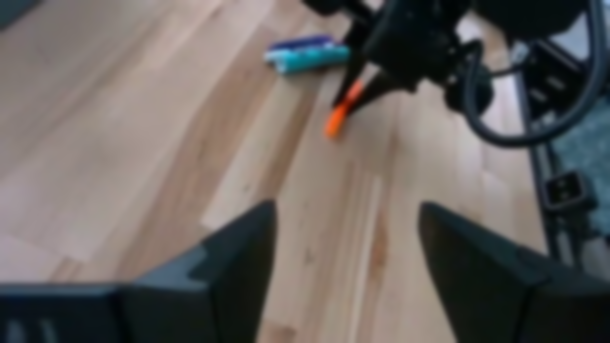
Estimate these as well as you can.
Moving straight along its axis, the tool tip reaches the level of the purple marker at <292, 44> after 27 cm.
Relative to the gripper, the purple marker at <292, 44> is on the left.
